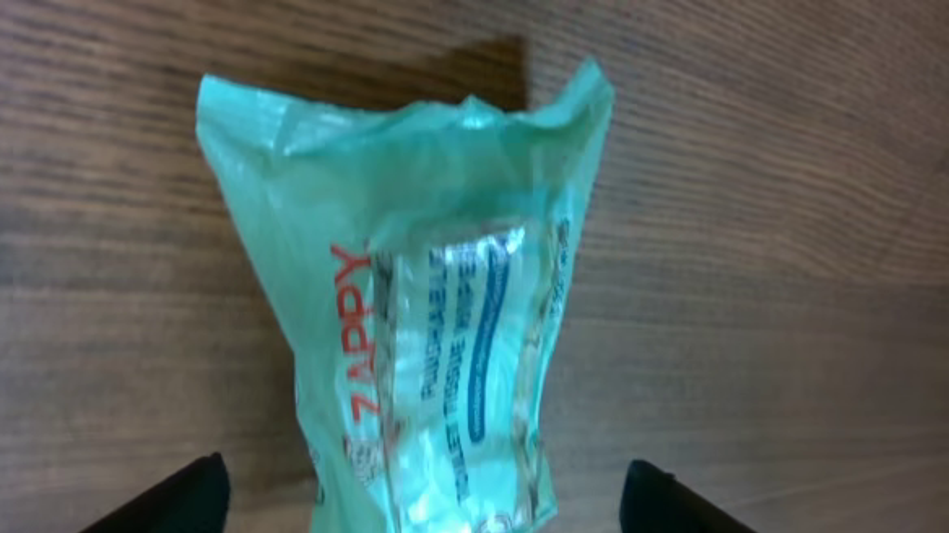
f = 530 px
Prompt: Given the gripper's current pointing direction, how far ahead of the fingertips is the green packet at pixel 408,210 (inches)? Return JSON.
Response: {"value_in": 0.7}

